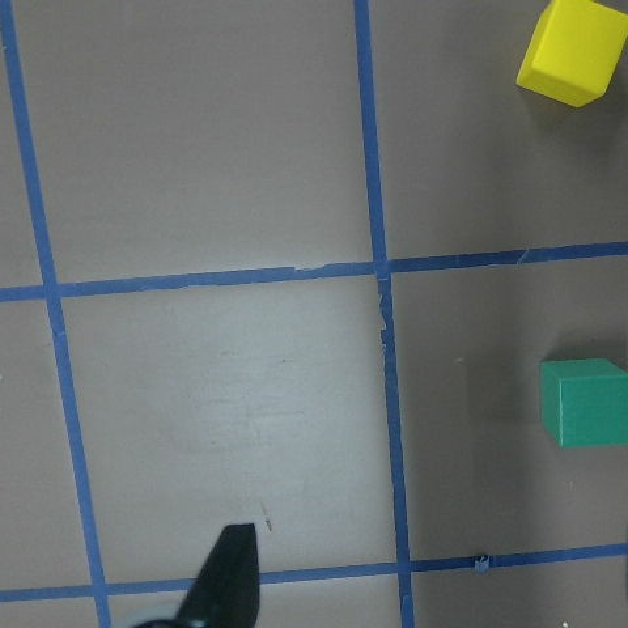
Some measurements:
- the yellow block seen at 577,42 approach depth from the jaw tips: 9.3 inches
- the yellow block seen at 577,42 up/down offset (gripper frame): 7.9 inches up
- the green block seen at 586,393 depth (from camera): 16.2 inches
- side offset from the fingertips to the yellow block seen at 577,42: 4.0 inches to the right
